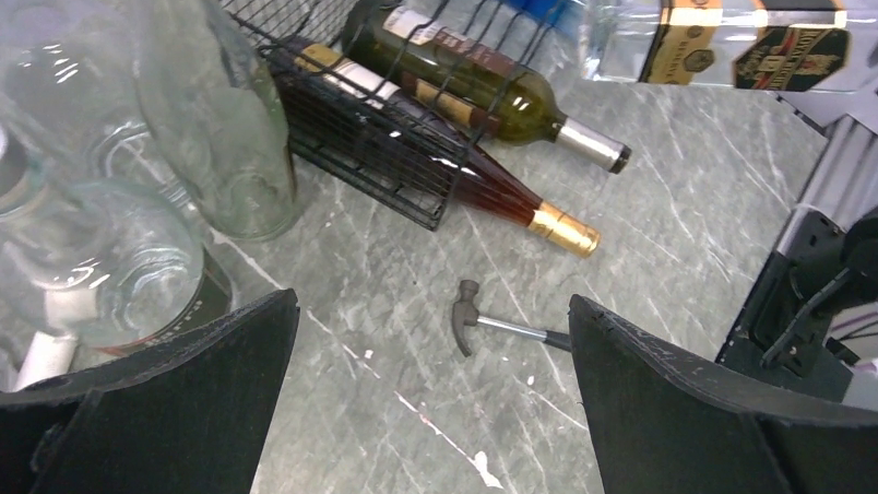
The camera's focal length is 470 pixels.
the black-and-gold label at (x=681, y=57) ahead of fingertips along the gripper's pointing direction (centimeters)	22.1
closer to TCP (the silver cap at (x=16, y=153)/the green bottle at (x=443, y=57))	silver cap
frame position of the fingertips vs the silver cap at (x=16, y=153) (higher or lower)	lower
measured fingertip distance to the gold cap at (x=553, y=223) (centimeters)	28.5
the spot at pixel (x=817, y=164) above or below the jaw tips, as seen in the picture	above
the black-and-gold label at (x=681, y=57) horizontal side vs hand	right
